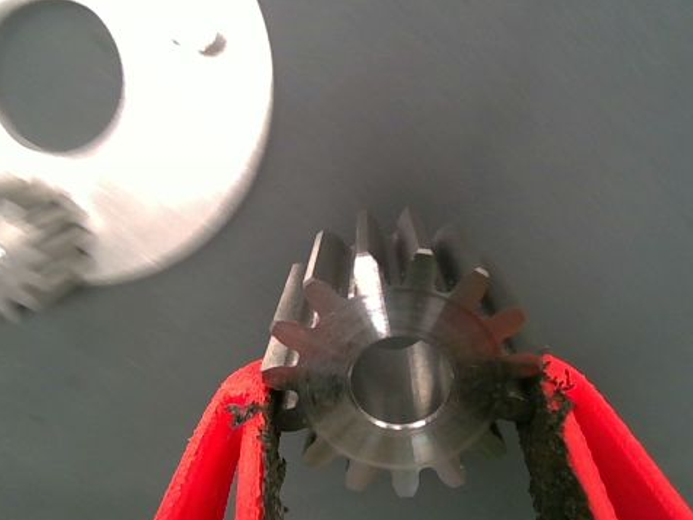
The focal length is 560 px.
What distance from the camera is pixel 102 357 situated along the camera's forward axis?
0.665 feet

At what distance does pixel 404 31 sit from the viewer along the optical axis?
0.171 meters

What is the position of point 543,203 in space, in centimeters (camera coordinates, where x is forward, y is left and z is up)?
(18.5, -6.5, 1.9)

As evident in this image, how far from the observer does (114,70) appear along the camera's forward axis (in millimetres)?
174

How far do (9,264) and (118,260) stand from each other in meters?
0.035

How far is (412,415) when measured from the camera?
3.39 inches

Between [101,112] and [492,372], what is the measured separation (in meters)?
0.152

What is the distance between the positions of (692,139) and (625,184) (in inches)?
0.98

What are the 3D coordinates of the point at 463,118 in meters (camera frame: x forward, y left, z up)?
(0.178, -0.037, 0.045)

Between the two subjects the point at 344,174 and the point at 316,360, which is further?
the point at 344,174

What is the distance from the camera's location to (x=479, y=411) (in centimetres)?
8.5

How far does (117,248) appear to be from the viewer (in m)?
0.186

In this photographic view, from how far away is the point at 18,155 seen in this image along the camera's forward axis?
177mm

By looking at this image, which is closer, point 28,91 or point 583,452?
point 583,452

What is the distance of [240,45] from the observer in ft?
0.551

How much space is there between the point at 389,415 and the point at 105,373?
0.152 meters

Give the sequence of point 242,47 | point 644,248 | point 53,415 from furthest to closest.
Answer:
point 53,415 > point 644,248 > point 242,47

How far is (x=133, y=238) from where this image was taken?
18.5cm

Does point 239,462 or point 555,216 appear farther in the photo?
point 555,216

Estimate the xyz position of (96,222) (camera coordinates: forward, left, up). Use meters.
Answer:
(0.183, 0.082, 0.012)

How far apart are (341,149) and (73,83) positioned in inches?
3.45

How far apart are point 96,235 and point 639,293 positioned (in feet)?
0.607

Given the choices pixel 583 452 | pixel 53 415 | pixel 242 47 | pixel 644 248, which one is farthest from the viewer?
pixel 53 415
